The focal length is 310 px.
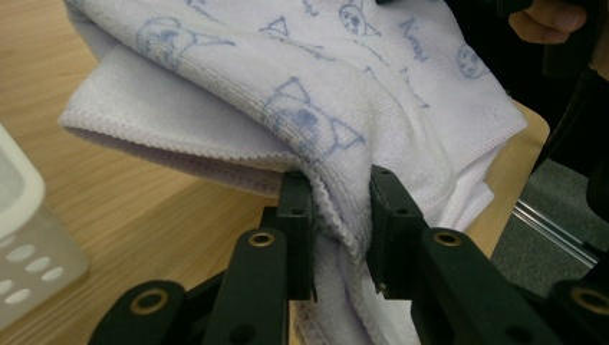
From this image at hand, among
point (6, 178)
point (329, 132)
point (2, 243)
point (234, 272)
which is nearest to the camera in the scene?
point (234, 272)

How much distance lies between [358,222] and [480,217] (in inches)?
8.68

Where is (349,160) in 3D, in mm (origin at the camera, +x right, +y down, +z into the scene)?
(13, -4, 88)

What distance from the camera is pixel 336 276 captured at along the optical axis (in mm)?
92

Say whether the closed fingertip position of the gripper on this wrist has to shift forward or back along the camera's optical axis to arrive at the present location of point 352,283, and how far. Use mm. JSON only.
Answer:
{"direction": "back", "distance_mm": 23}

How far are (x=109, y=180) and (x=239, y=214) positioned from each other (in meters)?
0.09

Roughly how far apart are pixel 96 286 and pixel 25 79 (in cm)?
19.9

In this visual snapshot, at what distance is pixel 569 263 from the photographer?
1007 millimetres

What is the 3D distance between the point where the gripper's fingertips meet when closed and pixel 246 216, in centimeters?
12.2

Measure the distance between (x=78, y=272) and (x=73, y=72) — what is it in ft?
0.63

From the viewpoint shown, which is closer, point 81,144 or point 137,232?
point 137,232

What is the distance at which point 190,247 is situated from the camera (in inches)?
7.92

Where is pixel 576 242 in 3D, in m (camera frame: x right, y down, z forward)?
(0.923, 0.236, 1.050)

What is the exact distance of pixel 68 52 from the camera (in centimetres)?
28.7

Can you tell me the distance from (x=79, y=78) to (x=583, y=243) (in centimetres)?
142.3

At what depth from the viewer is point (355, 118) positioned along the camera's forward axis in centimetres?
9.1

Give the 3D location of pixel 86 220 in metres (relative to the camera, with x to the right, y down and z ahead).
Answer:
(-0.140, 0.031, 0.199)

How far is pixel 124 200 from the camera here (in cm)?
21.2

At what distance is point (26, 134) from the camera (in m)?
0.23

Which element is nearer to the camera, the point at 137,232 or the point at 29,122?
the point at 137,232

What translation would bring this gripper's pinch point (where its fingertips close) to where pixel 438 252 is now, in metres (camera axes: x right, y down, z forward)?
(0.019, 0.010, -0.047)

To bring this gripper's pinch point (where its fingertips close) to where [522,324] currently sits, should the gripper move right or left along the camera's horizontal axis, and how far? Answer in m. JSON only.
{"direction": "right", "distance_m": 0.023}

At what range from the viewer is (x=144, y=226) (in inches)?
8.02

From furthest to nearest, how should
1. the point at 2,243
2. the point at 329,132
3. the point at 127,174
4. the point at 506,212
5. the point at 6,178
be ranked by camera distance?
1. the point at 506,212
2. the point at 127,174
3. the point at 6,178
4. the point at 2,243
5. the point at 329,132

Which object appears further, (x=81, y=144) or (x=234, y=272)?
(x=81, y=144)

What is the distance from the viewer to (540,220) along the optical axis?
42.63 inches
